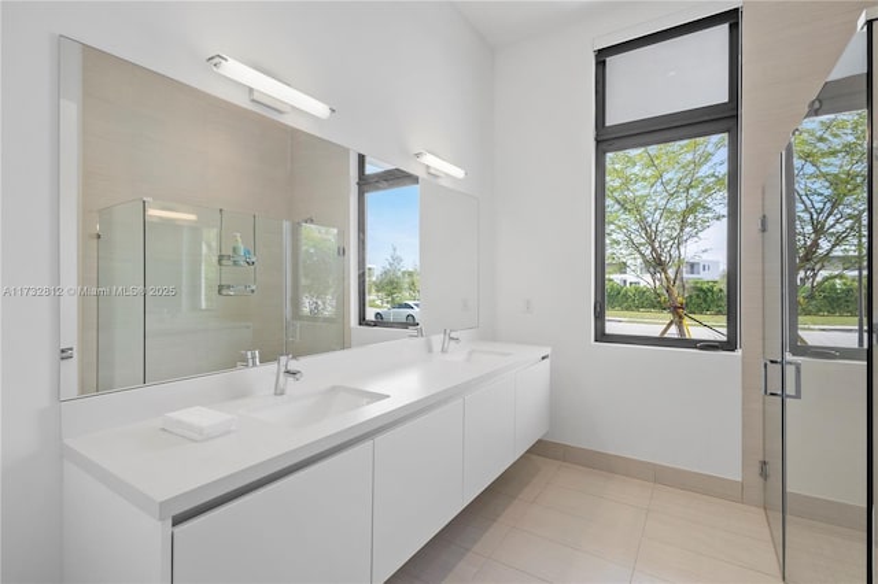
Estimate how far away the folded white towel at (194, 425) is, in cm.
110.4
